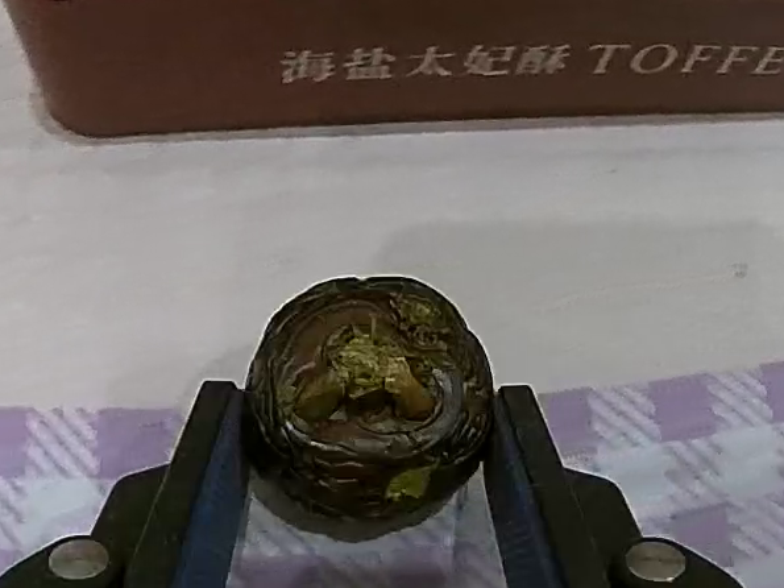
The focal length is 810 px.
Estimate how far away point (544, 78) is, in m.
0.162
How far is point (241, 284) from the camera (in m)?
0.151
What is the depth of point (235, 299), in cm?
14.9
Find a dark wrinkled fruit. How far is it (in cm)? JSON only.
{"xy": [369, 381], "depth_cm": 10.7}
